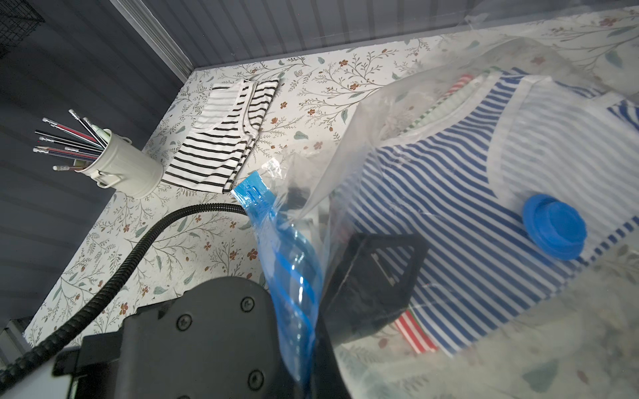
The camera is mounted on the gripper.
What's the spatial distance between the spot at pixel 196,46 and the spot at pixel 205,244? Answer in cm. 57.7 cm
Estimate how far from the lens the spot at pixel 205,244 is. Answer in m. 0.384 m
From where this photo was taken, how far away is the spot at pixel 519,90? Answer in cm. 24.8 cm
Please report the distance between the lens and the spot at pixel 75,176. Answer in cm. 52.4 cm
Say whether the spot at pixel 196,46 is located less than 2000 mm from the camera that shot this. Yes
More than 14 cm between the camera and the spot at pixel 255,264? Yes
